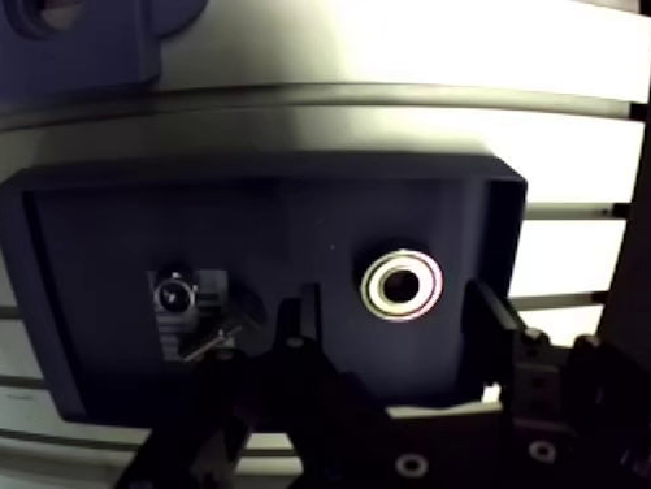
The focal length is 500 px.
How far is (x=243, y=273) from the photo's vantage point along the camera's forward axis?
21.3 centimetres

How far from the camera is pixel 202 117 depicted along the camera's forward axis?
0.617 feet

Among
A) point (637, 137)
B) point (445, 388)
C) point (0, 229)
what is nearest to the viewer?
point (0, 229)

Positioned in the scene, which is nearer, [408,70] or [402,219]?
[408,70]

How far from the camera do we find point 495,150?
0.655 feet

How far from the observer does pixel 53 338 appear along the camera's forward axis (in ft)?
0.646

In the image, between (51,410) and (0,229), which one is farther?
(51,410)

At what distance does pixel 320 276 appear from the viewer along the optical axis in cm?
21.5

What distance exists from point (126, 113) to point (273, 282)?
9.6 cm

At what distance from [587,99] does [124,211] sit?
210mm

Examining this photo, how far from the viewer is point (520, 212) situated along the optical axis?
0.583ft

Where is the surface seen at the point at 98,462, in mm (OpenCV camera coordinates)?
(-147, 142, 278)

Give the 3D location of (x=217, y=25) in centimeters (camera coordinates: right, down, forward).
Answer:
(-4.0, -8.3, 17.2)

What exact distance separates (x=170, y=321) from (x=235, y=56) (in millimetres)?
122

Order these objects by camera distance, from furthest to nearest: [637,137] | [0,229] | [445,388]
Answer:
[445,388] → [637,137] → [0,229]

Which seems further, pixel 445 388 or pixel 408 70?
pixel 445 388

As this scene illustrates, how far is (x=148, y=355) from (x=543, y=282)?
198 millimetres

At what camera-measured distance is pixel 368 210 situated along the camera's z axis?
20.4 centimetres

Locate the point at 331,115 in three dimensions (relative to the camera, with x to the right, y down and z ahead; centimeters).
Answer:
(0.3, -5.0, 19.1)

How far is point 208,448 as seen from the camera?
0.097m

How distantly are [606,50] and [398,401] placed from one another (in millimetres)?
197

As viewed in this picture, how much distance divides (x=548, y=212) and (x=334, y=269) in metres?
0.105

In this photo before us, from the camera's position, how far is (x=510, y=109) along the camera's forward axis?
0.633 feet
